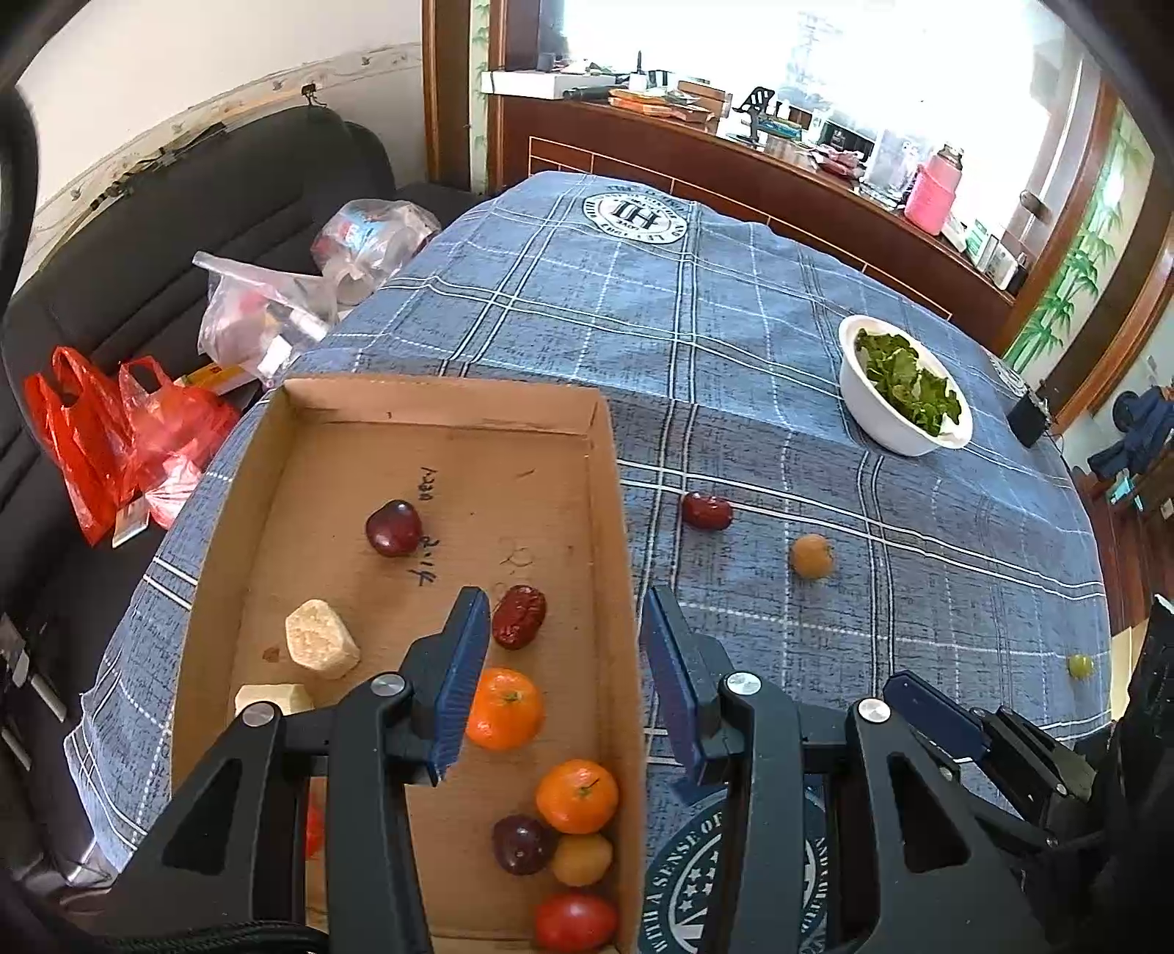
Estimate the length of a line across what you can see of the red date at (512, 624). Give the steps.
Physical size ≈ 3.2 cm
Endpoints: (500, 646), (535, 587)
Size in the image = sqrt((535 - 500)^2 + (646 - 587)^2) = 69 px
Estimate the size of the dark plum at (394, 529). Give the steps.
Physical size ≈ 2.8 cm
Endpoints: (382, 505), (407, 556)
Size in the image = sqrt((407 - 382)^2 + (556 - 505)^2) = 57 px
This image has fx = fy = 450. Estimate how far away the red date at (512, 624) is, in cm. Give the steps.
Distance = focal length * physical size / size in the image = 450 * 3.2 / 69 = 20.9 cm
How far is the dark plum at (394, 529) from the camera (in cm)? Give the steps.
Distance = focal length * physical size / size in the image = 450 * 2.8 / 57 = 22.1 cm
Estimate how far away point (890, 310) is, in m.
0.431
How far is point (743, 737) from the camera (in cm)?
6.7
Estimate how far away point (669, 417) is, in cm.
28.8
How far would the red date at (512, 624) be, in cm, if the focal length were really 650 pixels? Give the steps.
Distance = focal length * physical size / size in the image = 650 * 3.2 / 69 = 30.1 cm
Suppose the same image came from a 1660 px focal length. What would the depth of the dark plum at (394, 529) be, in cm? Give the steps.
Distance = focal length * physical size / size in the image = 1660 * 2.8 / 57 = 81.5 cm
